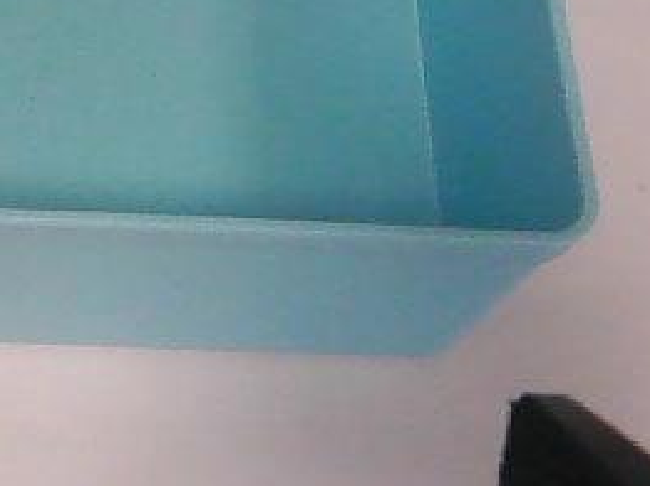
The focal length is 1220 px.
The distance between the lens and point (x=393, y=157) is 42.7cm.
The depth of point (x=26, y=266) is 31.7cm.
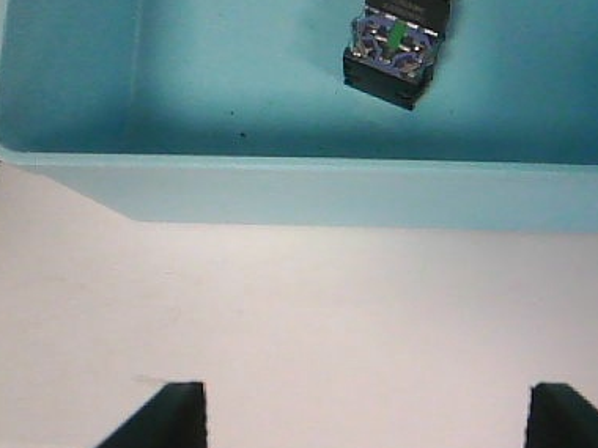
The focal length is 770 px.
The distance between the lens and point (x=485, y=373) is 31.0cm.
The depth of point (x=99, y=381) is 32.2cm.
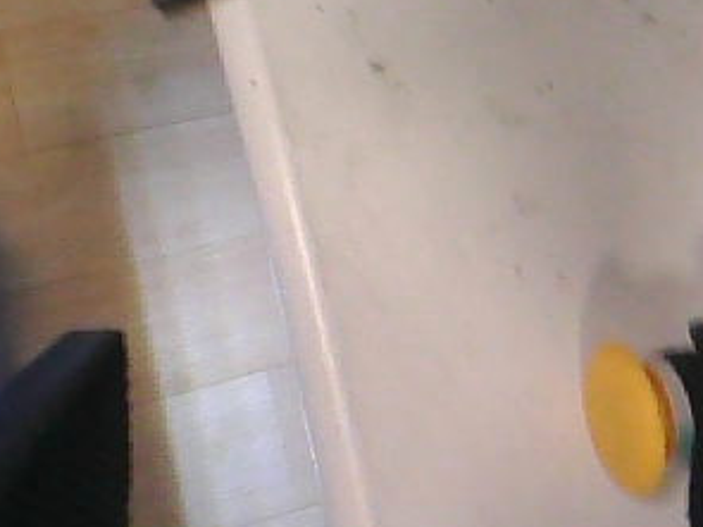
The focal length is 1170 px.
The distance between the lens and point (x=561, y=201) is 35.2cm.
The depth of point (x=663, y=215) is 35.5cm.
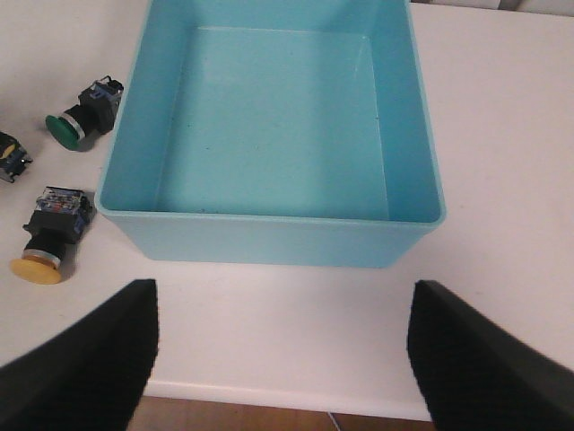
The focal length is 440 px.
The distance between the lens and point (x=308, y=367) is 35.0cm.
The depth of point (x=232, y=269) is 38.5cm.
